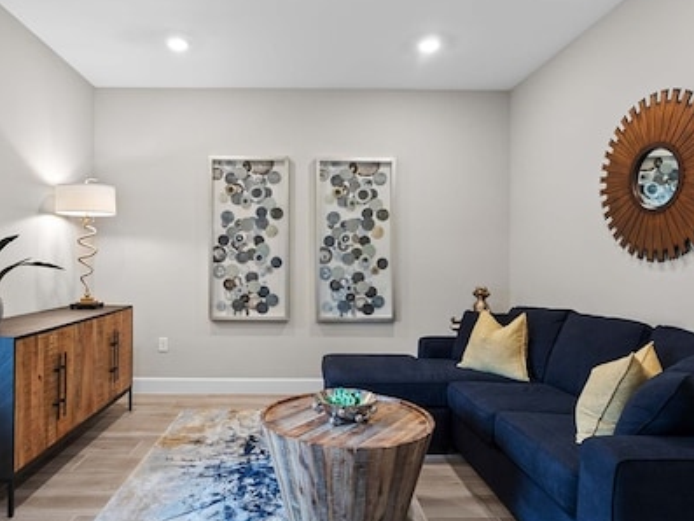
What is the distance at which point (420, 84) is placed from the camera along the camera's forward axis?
14.9 feet

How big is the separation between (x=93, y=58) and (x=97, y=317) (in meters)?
1.95

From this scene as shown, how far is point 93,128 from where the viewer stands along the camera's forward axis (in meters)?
4.58

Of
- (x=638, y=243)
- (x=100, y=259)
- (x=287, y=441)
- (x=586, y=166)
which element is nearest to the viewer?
(x=287, y=441)

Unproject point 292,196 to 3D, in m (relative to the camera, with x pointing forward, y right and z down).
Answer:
(4.62, -0.47, -0.55)

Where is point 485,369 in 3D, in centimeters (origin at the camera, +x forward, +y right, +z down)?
(346, 88, 70)

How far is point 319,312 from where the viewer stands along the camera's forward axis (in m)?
4.58

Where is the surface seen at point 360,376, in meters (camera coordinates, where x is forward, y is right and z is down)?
(3.33, 0.08, 0.72)

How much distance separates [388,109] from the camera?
4.70 m

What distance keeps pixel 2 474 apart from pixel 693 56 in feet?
12.3

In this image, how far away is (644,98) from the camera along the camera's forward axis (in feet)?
9.61

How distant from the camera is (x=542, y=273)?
13.7 ft

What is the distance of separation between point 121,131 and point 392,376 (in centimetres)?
317

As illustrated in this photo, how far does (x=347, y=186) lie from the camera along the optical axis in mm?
4614

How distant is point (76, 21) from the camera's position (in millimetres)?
3337

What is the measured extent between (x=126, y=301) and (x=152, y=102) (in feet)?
5.71

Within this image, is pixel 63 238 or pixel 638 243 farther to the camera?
pixel 63 238

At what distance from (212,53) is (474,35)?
182 cm

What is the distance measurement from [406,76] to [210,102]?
1.69m

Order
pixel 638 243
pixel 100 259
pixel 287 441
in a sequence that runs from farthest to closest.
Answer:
1. pixel 100 259
2. pixel 638 243
3. pixel 287 441

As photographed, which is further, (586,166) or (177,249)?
(177,249)

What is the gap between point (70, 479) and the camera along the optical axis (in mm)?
2834

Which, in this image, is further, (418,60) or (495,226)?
(495,226)
